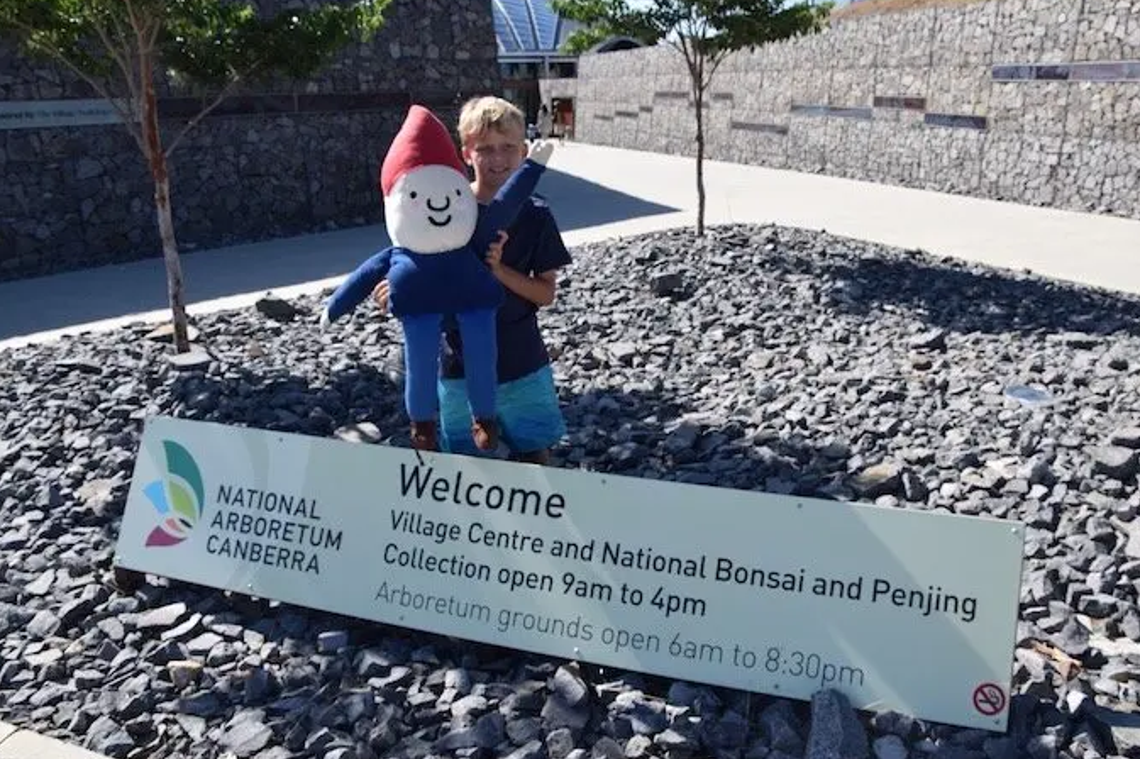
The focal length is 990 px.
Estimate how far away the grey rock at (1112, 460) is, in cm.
439.1
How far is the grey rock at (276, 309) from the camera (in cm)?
827.3
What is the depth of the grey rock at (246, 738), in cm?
290.0
